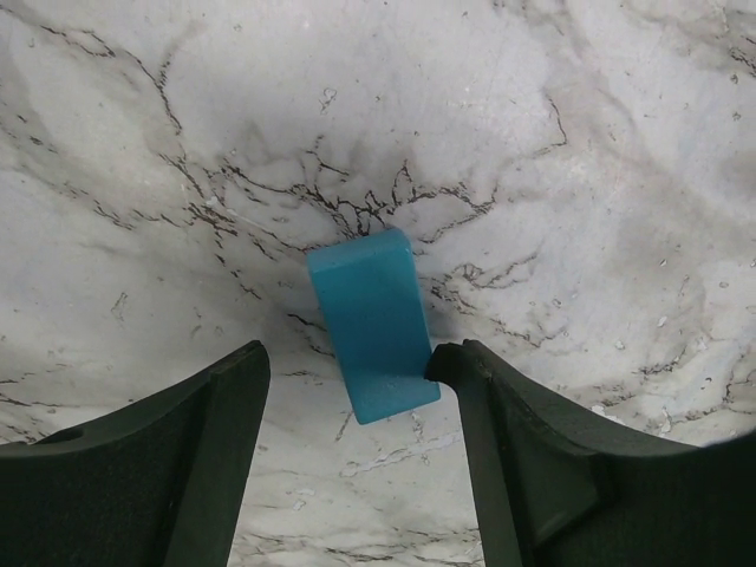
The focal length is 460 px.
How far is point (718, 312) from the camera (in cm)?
16.8
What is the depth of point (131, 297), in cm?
13.9
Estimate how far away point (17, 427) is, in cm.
15.4
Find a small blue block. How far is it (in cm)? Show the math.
Pixel: (363, 277)
Edges: (332, 340), (422, 311)
Apparent size = √((422 - 332)² + (340 - 311)²) = 95 px
True size ≈ 2.8 cm
Distance from the camera = focal length × true size / apparent size = 460 × 2.8 / 95 = 13.6 cm
